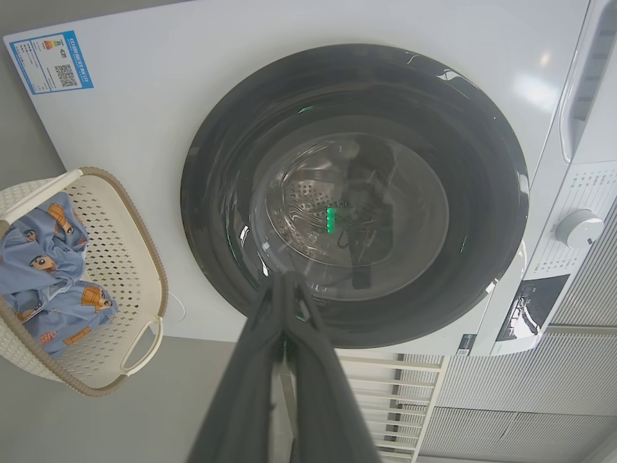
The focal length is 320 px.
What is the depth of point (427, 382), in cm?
165.6
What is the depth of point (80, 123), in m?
0.432
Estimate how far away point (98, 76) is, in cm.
39.3
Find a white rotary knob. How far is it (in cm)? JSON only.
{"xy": [579, 229], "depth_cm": 41.4}
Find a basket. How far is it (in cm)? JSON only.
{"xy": [94, 368], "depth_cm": 45.0}
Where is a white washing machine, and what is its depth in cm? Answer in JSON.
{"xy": [379, 145], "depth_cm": 42.1}
